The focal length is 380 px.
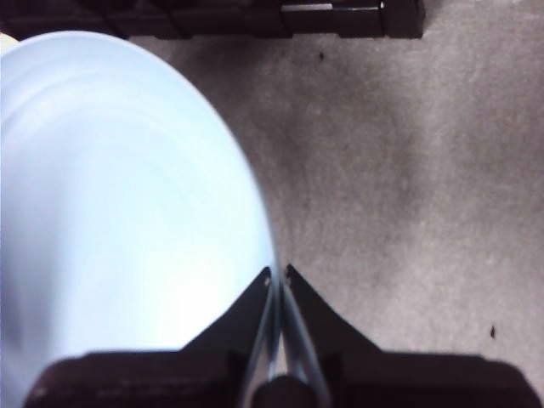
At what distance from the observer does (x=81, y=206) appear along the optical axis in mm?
181

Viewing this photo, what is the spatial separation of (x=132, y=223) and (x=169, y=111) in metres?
0.053

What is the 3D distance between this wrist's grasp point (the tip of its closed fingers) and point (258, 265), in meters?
0.011

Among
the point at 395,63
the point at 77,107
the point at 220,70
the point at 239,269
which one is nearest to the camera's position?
the point at 239,269

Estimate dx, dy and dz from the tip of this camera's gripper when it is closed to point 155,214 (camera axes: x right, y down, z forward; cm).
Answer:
(-5.3, -2.1, 3.2)

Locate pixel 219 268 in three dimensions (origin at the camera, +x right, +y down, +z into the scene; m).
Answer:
(-0.023, 0.026, 0.152)

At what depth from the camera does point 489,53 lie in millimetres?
184

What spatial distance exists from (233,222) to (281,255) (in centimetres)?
8.4

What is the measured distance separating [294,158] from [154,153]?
86 mm

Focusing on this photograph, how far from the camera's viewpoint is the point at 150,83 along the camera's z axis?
0.159 metres

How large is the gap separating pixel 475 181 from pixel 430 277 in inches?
2.05

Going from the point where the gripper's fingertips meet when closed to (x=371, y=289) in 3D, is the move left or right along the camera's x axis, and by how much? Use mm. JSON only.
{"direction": "right", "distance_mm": 50}

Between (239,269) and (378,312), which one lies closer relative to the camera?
(239,269)

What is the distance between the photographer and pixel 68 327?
0.605 ft

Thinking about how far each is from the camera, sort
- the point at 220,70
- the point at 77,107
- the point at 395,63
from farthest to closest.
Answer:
the point at 220,70
the point at 395,63
the point at 77,107

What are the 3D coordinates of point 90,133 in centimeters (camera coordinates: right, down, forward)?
(-8.6, -3.2, 17.6)

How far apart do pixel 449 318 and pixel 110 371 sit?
0.580 feet

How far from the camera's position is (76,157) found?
7.09 inches

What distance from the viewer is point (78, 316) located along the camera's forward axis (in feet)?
0.600

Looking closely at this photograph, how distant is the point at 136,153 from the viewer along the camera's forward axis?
16.8 centimetres

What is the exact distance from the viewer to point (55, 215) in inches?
7.35

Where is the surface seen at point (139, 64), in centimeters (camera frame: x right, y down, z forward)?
(-5.7, -5.7, 15.8)

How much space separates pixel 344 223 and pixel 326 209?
0.041 feet

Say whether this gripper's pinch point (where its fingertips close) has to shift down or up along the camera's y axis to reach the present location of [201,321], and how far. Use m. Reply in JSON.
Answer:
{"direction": "down", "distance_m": 0.022}

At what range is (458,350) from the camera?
0.619 ft

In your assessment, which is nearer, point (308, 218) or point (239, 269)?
point (239, 269)

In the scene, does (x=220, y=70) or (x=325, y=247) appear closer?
(x=325, y=247)
